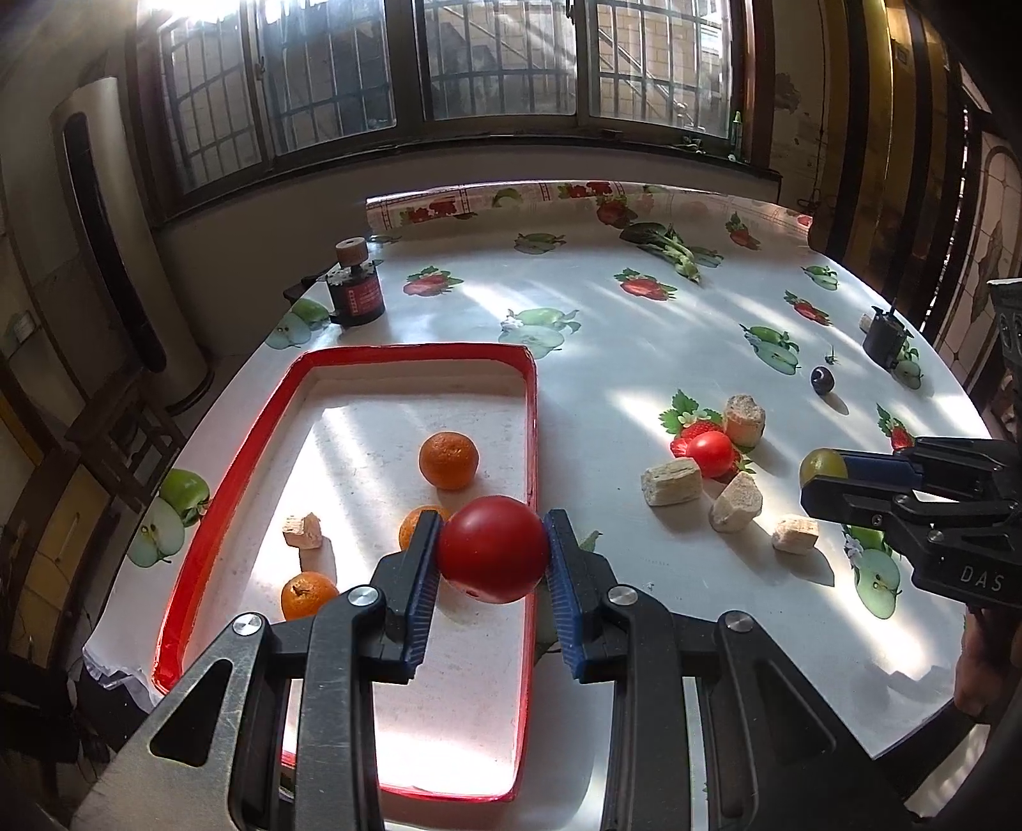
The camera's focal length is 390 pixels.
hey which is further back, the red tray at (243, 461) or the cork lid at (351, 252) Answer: The cork lid
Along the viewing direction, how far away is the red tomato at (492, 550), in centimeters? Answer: 9.9 centimeters
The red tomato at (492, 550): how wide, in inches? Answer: 1.3 inches
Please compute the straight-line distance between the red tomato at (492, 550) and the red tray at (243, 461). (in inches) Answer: 9.1 inches
